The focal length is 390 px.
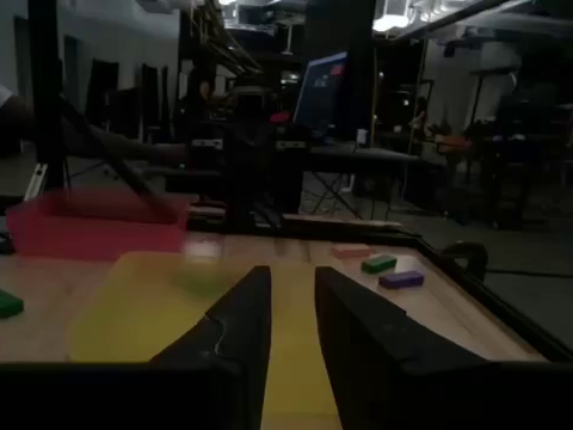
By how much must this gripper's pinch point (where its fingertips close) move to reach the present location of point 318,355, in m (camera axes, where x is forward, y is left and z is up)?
(0.299, -0.030, -0.128)

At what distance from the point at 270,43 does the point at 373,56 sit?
4862 millimetres

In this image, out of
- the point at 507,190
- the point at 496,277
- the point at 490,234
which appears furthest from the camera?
the point at 507,190

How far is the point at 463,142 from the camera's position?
182.05 inches

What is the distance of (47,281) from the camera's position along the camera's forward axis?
18.99 inches

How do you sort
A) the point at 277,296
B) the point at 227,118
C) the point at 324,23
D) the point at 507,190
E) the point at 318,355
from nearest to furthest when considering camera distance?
the point at 318,355 < the point at 277,296 < the point at 227,118 < the point at 324,23 < the point at 507,190

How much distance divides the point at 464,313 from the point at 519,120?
15.009ft

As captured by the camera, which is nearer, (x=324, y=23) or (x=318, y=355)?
(x=318, y=355)

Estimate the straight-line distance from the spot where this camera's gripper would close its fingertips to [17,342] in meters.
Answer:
0.38

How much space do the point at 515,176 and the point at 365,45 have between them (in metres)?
4.12

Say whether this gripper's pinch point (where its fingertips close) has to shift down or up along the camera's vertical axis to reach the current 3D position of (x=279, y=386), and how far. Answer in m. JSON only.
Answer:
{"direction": "down", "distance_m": 0.139}

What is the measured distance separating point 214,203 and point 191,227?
0.593 feet

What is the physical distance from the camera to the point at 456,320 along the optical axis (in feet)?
1.73

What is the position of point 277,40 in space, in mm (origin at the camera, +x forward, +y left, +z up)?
(5476, 136, 2478)

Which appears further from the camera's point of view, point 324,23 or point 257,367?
point 324,23

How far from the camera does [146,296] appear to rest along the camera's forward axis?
45.6cm

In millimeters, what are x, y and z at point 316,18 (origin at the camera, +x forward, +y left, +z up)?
(1370, -105, 692)

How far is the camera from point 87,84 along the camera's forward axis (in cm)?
466.3

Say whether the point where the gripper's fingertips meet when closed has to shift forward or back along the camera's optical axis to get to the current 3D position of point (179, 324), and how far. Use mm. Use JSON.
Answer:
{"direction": "forward", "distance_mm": 319}

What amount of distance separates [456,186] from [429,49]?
5.863 ft

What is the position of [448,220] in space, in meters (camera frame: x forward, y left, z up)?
(4.444, -1.793, -0.061)

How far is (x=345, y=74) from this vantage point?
109.8 centimetres

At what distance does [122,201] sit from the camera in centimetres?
70.7

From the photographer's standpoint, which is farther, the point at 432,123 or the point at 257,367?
the point at 432,123

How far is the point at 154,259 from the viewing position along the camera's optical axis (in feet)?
1.45

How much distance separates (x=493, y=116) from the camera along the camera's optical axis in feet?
14.89

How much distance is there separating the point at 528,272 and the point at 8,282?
137.12 inches
